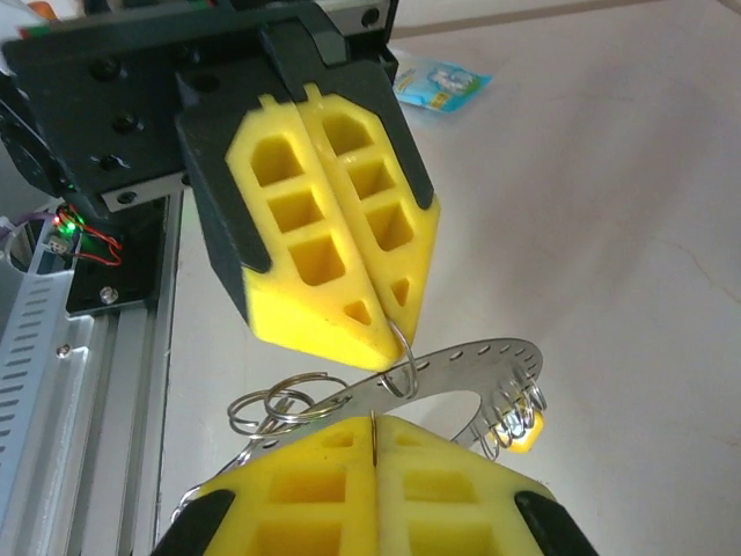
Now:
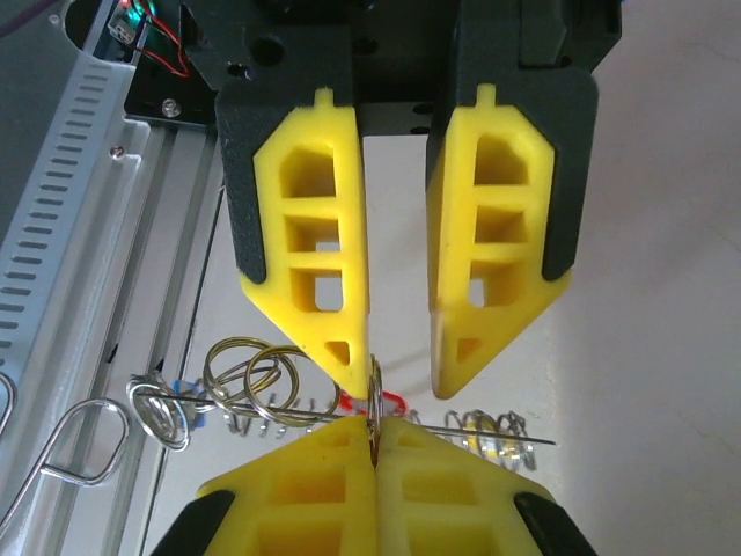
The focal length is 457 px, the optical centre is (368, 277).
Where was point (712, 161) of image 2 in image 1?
[620, 180]
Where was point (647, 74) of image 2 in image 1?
[532, 131]
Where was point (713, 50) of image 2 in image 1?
[580, 96]
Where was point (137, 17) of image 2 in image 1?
[69, 231]
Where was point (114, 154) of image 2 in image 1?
[60, 353]
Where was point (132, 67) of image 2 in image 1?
[71, 272]
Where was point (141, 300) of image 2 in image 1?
[102, 490]
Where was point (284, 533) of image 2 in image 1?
on the gripper
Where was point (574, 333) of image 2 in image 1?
[553, 379]
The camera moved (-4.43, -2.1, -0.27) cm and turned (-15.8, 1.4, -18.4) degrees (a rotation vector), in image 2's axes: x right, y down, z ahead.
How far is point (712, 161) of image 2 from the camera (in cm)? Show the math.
Same point in image 1: (620, 180)
Lens distortion: small
Corrected for the turn = (620, 180) rotated by (15.8, -1.4, 18.4) degrees = (663, 134)
Shift in x = 663 - 712 = -49 px
Pixels from centre = 663 - 368 = 295 px
Depth = (focal length * move right - pixels from centre * move ahead) / shift = (457 * (-4.43) - 295 * (-0.27)) / (-49) = (-2024.51 - (-79.65)) / (-49) = -1944.86 / (-49) = 39.7 cm
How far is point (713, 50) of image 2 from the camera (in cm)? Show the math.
Same point in image 1: (580, 96)
Lens distortion: small
Corrected for the turn = (580, 96) rotated by (15.8, -1.4, 18.4) degrees = (669, 25)
Shift in x = 669 - 713 = -44 px
Pixels from centre = 669 - 368 = 301 px
Depth = (focal length * move right - pixels from centre * move ahead) / shift = (457 * (-4.43) - 301 * (-0.27)) / (-44) = (-2024.51 - (-81.27)) / (-44) = -1943.24 / (-44) = 44.2 cm
